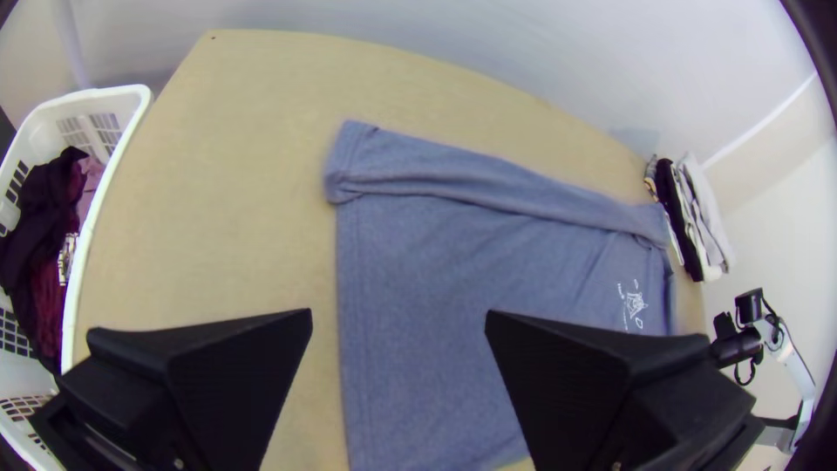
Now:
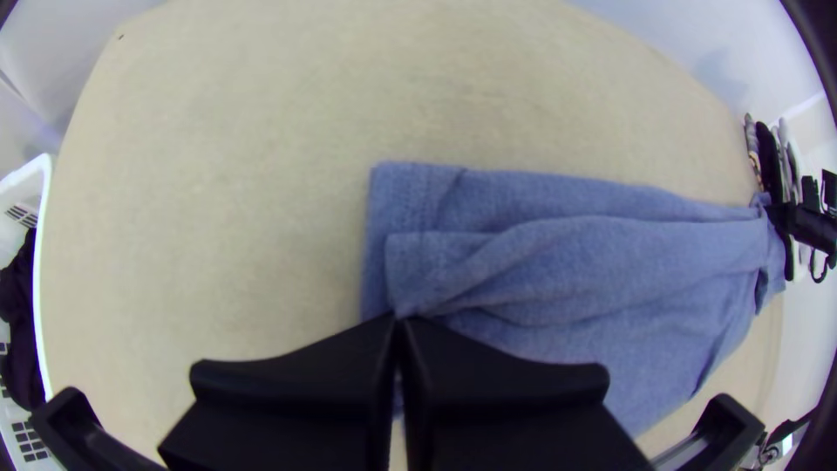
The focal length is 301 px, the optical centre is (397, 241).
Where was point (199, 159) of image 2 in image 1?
[271, 109]
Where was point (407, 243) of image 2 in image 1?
[353, 147]
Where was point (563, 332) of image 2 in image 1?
[421, 199]
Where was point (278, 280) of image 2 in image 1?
[299, 154]
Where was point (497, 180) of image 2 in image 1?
[394, 135]
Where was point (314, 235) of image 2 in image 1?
[317, 142]
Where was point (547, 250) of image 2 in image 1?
[412, 160]
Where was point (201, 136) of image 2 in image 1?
[273, 101]
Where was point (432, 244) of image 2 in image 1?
[362, 148]
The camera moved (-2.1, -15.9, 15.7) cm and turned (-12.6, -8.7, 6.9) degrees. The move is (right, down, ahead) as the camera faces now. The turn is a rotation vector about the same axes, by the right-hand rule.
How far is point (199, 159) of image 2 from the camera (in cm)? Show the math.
In image 1: (271, 109)
Lens distortion: too large to triangulate
Depth by eye ≈ 12.5 cm
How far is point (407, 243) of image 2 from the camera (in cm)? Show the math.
In image 1: (353, 147)
Lens distortion: small
Without the rotation = (353, 147) rotated by (12.6, 8.7, -6.9) degrees = (381, 74)
Disparity in y = 74 - 243 = -169 px
Pixels from centre = 74 - 241 = -167 px
Depth = (focal length × move down - pixels from centre × move ahead) / disparity = (301 × (-15.9) - (-167) × 15.7) / (-169) = (-4785.9 - (-2621.9)) / (-169) = -2164 / (-169) = 12.8 cm
